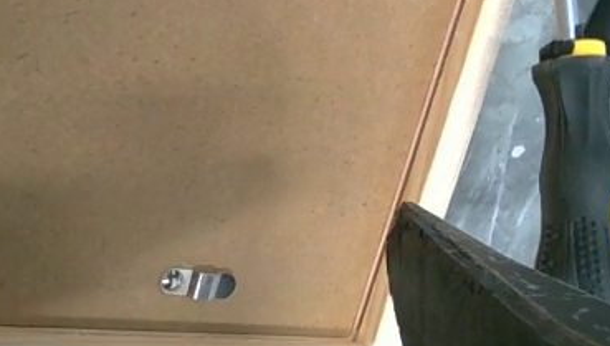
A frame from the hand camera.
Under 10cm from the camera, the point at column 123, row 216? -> No
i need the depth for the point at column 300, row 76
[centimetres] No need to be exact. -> ~20cm
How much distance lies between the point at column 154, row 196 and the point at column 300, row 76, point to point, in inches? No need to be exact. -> ~2in
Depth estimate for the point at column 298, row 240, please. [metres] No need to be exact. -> ~0.21m
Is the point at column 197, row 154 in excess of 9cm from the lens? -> Yes
